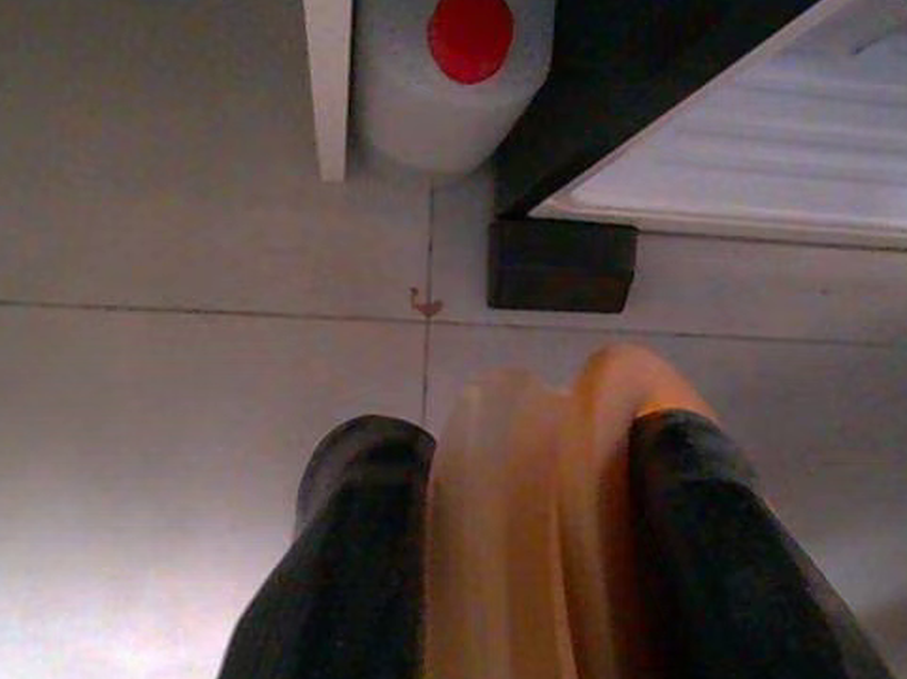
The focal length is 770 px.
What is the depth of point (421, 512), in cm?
7.7
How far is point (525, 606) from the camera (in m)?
0.07
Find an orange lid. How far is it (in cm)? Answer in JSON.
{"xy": [551, 623], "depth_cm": 6.9}
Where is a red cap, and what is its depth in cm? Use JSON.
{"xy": [468, 31], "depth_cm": 39.1}
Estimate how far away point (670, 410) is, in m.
0.09
